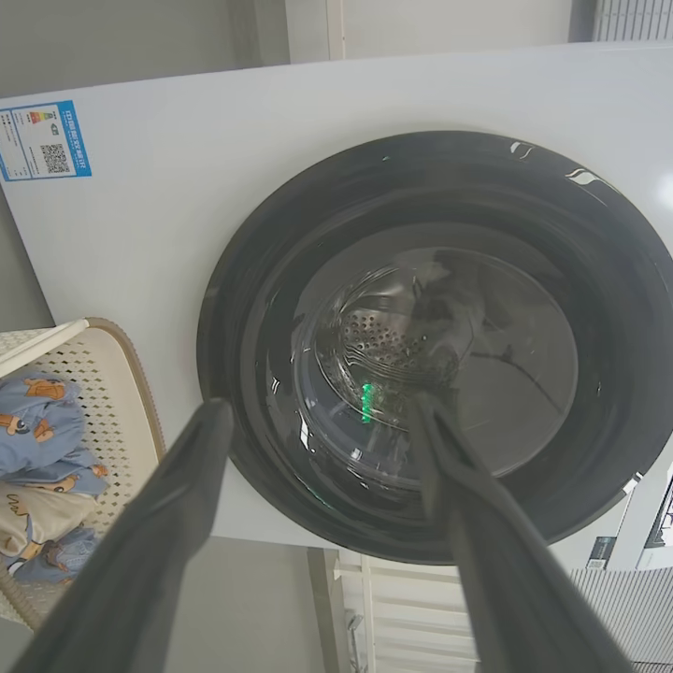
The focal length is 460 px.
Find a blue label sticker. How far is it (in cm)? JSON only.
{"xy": [35, 136], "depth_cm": 43.9}
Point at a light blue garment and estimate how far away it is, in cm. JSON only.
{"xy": [27, 419], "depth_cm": 45.0}
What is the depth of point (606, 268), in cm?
39.5
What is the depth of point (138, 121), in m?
0.418
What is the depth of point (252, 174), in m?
0.426
